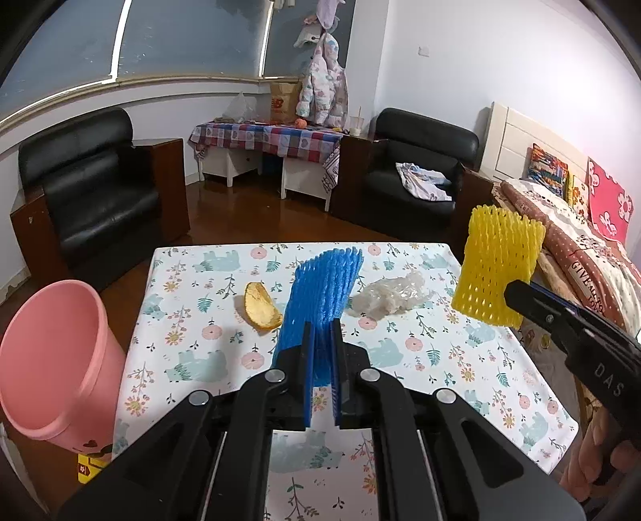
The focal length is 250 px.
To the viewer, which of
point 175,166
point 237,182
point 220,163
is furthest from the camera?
point 237,182

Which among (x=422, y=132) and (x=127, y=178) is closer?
(x=127, y=178)

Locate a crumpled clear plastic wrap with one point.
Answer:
[391,296]

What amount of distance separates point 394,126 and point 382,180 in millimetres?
631

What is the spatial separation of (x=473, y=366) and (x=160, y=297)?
40.0 cm

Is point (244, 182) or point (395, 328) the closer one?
point (395, 328)

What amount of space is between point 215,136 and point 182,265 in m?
1.792

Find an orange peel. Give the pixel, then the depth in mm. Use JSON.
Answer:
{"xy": [260, 307], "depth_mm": 271}

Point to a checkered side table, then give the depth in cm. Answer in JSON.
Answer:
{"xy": [272, 136], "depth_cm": 148.6}

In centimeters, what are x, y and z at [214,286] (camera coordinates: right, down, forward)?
(-13.9, 2.9, 30.0)

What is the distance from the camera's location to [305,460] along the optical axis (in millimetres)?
155

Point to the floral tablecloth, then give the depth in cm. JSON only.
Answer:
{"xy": [440, 360], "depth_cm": 25.1}

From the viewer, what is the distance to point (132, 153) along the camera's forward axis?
0.891 m

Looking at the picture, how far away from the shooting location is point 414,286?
0.990 feet

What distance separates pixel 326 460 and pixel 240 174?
2.280m

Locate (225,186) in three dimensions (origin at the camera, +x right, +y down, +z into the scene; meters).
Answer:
(-0.807, -0.653, 1.899)

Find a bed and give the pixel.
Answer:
[581, 249]

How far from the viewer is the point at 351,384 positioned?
0.078 metres

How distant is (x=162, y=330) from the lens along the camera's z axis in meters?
0.231

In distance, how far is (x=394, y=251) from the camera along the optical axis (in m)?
0.410

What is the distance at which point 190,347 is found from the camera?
0.740ft

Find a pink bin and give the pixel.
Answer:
[56,360]

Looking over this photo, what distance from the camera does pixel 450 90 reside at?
138.4 centimetres
